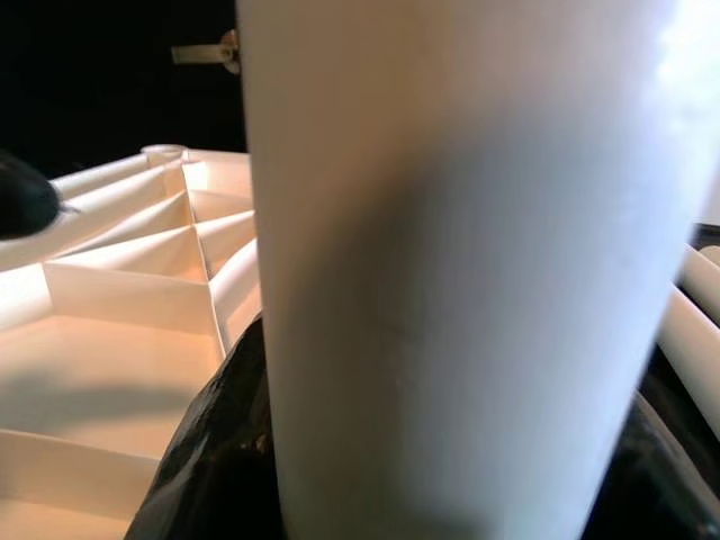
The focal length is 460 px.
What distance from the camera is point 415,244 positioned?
48mm

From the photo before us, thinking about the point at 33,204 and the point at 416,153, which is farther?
the point at 33,204

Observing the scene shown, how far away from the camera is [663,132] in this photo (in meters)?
0.04

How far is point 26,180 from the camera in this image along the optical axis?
0.334 feet

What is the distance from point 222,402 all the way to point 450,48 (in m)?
0.05

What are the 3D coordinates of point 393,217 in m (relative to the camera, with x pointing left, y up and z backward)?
(-0.003, 0.005, -0.048)

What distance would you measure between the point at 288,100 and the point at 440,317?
2.9 cm

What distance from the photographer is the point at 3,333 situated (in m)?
0.28

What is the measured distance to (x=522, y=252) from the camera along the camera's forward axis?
4.8 cm

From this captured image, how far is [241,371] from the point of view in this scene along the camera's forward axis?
0.218 ft

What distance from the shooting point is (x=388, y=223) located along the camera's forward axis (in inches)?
1.89

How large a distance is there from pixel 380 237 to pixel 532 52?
0.074 ft

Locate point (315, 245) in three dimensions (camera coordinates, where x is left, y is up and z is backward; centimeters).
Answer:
(0.5, 0.2, -5.1)

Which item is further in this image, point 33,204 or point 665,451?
point 33,204

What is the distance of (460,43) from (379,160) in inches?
0.51

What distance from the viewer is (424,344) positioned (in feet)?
0.17

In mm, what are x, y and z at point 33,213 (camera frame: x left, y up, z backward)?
(75, 11, -104)

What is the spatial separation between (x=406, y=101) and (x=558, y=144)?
1.5cm

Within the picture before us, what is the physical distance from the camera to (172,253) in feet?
1.11

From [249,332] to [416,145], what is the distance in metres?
0.04
